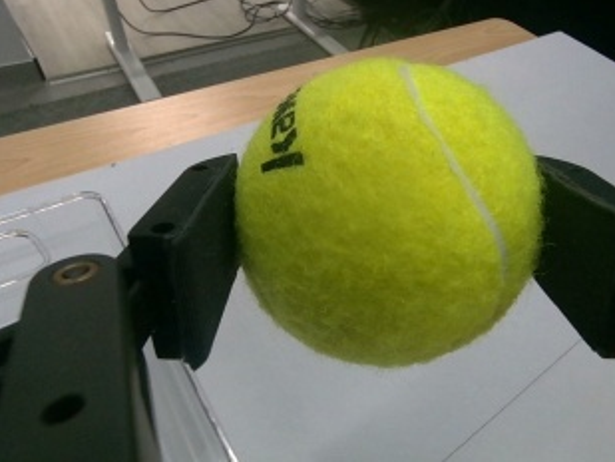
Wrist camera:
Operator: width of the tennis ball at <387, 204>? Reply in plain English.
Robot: In reality, the tennis ball at <387, 204> is 64 mm wide.
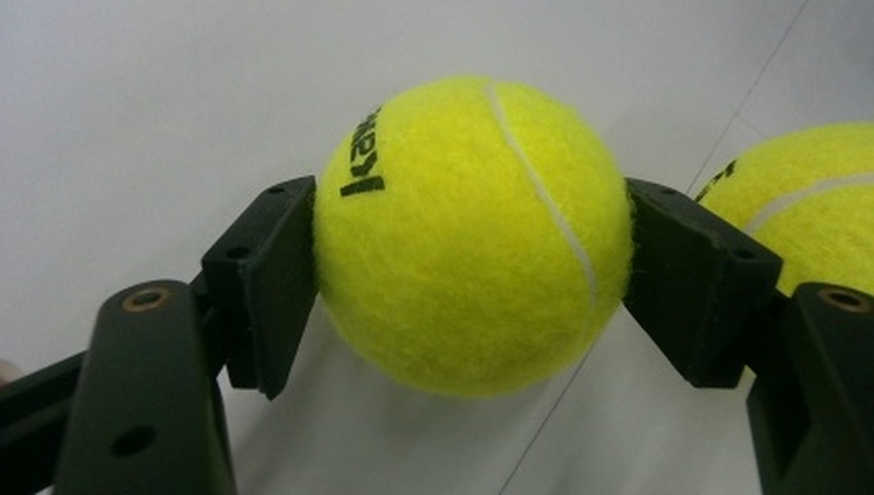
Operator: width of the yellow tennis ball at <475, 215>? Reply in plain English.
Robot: In reality, the yellow tennis ball at <475, 215> is 63 mm wide.
